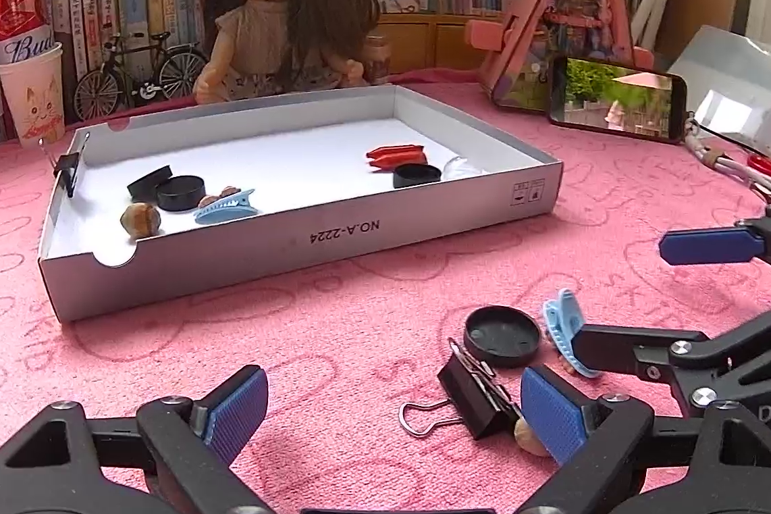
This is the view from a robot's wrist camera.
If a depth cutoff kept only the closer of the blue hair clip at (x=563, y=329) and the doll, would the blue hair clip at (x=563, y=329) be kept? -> Yes.
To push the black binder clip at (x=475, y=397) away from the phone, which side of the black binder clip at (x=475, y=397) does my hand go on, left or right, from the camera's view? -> Right.
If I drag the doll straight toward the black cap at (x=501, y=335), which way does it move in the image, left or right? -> Right.
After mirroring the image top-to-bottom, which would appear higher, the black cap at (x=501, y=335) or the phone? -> The black cap.
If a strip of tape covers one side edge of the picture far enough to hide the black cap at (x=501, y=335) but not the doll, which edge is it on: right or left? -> Right.
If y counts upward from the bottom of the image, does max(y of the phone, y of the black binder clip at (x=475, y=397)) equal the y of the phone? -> Yes.
